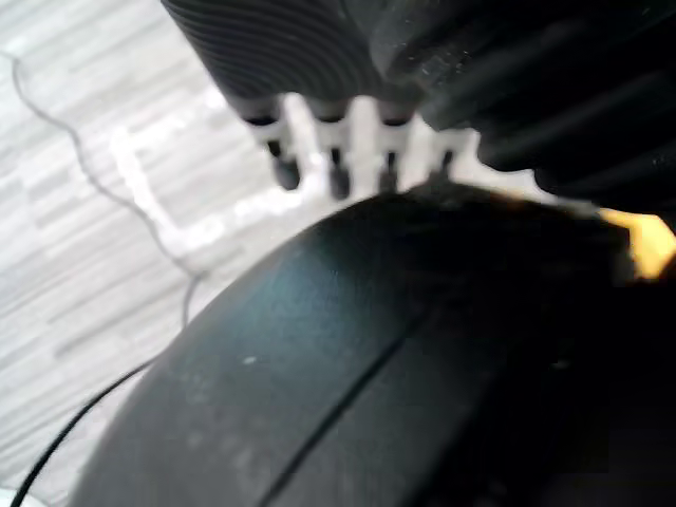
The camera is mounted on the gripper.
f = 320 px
### How far back from the lens is the housing @ [349, 360]?
A) 4 centimeters
B) 7 centimeters
C) 14 centimeters
B

### Please tell me the depth of the point at [74, 372] as seen from the camera.
A) 95 centimeters
B) 62 centimeters
B

### Is the point at [323, 405] more in the foreground than the point at [111, 296]?
A) Yes
B) No
A

### What's the camera's distance to the point at [653, 15]?
A) 3 centimeters
B) 6 centimeters
B

### Can you estimate how far the housing @ [349, 360] is from the point at [170, 161]?
A) 76 centimeters
B) 44 centimeters
A

### Judge whether the point at [210, 58] lies more than 4.3 centimeters away from the camera.
A) No
B) Yes
B

### distance camera the point at [537, 47]
A) 3 centimeters
B) 1 centimeter
C) 6 centimeters
D) 2 centimeters
C

### Estimate the camera's range to the point at [170, 161].
A) 205 centimeters
B) 68 centimeters
C) 118 centimeters
B

